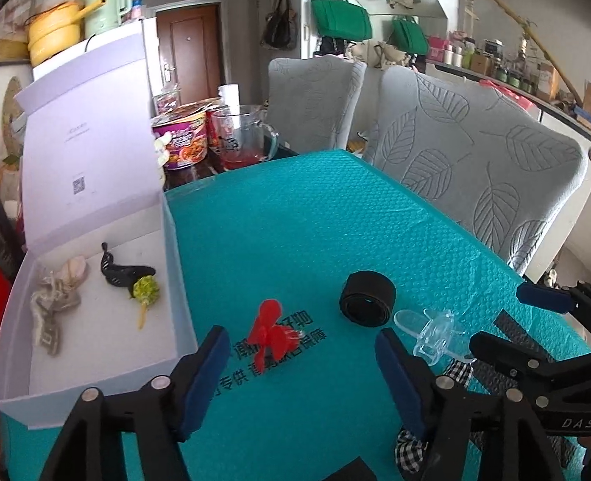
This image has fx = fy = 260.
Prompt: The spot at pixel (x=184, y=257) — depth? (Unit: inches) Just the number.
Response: 10.4

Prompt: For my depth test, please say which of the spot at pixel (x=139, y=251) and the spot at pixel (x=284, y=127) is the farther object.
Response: spot at pixel (x=284, y=127)

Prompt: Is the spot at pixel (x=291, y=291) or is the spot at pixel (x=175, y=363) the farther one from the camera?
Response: spot at pixel (x=291, y=291)

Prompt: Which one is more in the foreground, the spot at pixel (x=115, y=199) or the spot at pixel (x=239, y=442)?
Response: spot at pixel (x=239, y=442)

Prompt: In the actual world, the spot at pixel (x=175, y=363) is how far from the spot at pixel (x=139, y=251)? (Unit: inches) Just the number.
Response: 7.6

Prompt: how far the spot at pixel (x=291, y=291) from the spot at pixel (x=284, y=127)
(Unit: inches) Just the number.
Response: 28.9

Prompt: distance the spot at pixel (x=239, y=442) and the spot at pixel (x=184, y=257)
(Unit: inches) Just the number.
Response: 7.6

